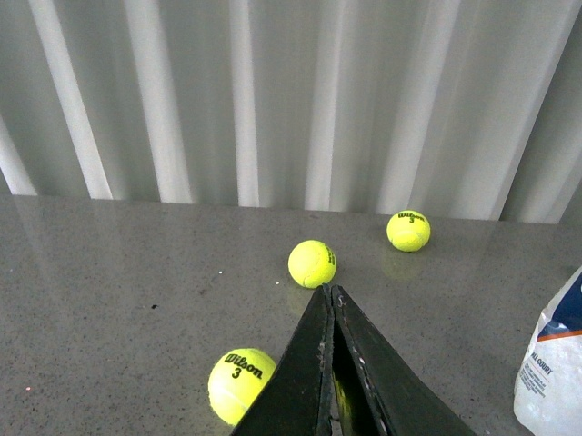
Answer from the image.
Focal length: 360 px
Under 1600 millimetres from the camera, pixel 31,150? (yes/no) Yes.
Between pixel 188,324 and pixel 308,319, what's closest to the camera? pixel 308,319
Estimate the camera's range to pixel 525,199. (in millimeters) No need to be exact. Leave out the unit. 711
